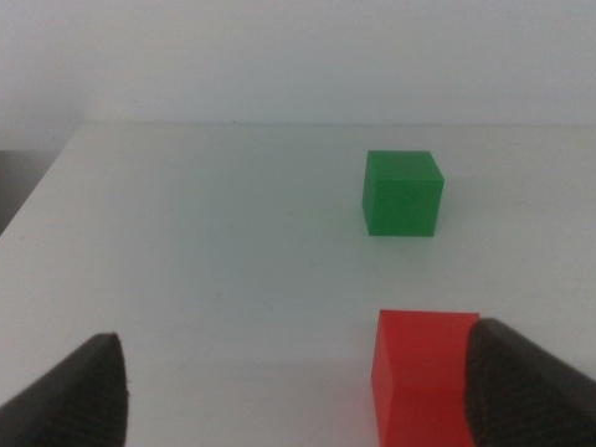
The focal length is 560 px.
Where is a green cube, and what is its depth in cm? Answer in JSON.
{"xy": [404, 191], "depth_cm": 43.4}
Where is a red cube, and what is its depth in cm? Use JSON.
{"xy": [420, 374], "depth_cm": 24.7}
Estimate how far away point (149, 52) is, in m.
0.60
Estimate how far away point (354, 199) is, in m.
0.50
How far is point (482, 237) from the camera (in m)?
0.46
